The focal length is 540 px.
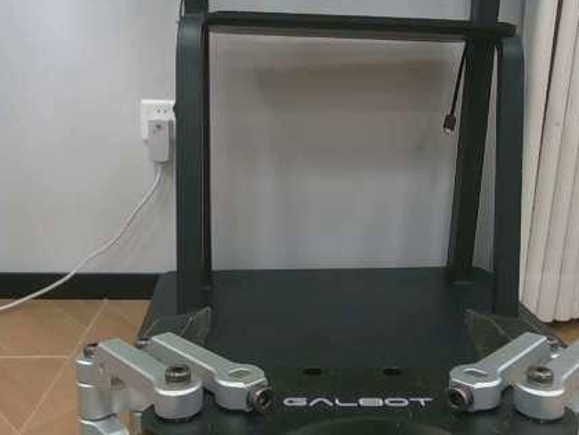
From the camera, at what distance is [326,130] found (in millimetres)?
1109

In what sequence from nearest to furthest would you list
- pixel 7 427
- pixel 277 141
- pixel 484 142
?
pixel 7 427, pixel 484 142, pixel 277 141

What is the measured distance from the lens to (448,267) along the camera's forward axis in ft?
3.630

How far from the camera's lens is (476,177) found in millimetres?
1025

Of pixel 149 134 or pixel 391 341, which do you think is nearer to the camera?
pixel 391 341

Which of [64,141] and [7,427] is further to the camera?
[64,141]

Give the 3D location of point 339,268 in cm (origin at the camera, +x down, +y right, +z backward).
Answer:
(10.9, 10.7, -116.0)

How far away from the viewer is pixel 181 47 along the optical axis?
81.2 cm

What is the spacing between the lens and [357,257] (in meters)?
1.191

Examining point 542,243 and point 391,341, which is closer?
point 391,341

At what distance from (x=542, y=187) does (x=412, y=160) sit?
10.33 inches

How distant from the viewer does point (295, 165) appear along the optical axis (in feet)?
3.701

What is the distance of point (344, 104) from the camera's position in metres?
1.093

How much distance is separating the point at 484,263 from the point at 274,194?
0.487 metres

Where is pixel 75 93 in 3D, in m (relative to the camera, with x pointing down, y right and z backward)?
(-0.246, -0.421, -1.070)

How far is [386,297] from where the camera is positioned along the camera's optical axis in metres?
1.031

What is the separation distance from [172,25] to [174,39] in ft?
0.086

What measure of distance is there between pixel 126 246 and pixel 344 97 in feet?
1.827

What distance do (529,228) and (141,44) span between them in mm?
834

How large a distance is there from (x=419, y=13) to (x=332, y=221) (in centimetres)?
46.3

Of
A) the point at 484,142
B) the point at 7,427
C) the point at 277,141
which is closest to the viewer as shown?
the point at 7,427

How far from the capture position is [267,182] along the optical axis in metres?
1.137

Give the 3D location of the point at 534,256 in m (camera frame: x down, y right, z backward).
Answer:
(0.076, 0.479, -1.040)
